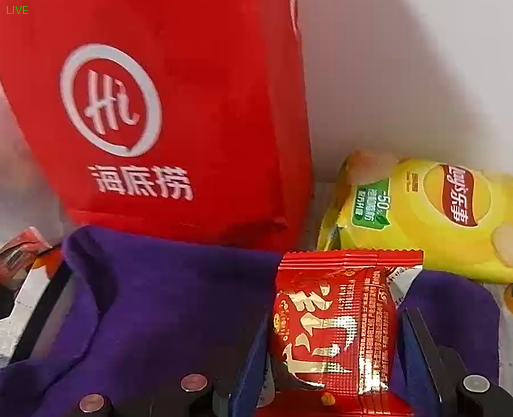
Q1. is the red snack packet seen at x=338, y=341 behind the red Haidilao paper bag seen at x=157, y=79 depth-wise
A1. No

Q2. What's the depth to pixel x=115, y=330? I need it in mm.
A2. Around 261 mm

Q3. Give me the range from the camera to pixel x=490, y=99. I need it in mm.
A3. Around 253 mm

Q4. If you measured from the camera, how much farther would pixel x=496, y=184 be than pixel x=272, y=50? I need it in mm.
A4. Around 83 mm

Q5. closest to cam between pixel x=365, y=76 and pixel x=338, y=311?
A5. Pixel x=338, y=311

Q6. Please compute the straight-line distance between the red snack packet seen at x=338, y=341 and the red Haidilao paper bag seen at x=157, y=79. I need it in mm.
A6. Around 164 mm

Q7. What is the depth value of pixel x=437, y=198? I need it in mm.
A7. Around 248 mm

